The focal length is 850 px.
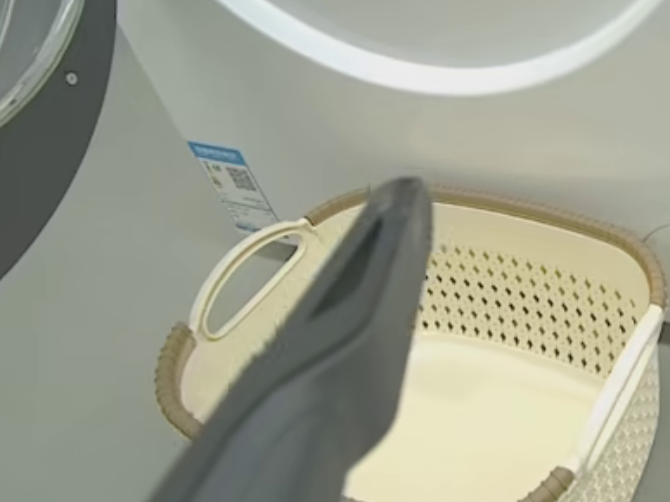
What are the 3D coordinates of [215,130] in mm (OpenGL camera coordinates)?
(-92, 98, -738)

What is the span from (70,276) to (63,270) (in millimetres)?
14

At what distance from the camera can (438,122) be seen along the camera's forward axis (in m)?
0.58

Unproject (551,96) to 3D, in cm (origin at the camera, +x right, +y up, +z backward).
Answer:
(12.9, 9.4, -50.8)

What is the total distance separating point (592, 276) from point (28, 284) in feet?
2.04

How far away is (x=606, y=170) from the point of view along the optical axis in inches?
20.74

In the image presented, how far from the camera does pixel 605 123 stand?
1.645ft

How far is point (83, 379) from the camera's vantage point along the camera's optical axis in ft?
2.73

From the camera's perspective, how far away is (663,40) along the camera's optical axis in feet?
1.43

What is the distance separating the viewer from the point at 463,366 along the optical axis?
0.68 meters

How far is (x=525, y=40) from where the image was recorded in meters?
0.51

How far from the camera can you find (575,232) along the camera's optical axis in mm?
556

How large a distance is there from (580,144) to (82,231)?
649 millimetres

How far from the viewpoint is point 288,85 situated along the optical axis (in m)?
0.64

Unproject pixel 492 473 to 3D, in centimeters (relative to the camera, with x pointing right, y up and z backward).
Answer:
(10.8, -15.5, -59.9)
